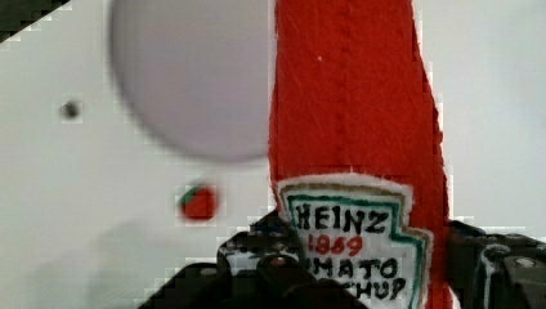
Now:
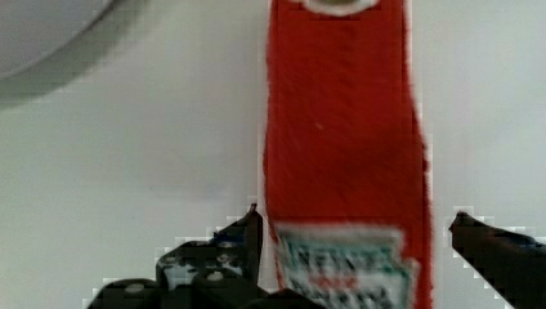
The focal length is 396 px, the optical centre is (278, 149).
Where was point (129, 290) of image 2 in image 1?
on the gripper
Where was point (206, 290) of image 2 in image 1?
on the gripper
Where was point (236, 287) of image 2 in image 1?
on the gripper
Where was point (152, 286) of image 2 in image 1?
on the gripper
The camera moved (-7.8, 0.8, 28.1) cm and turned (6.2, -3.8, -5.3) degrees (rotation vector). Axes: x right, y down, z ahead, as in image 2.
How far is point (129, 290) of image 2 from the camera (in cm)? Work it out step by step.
Same point in image 1: it moves with the camera, so can't triangulate
Depth ~ 9.5 cm
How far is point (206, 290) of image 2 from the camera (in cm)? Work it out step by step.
Same point in image 1: it moves with the camera, so can't triangulate
Depth ~ 9.6 cm
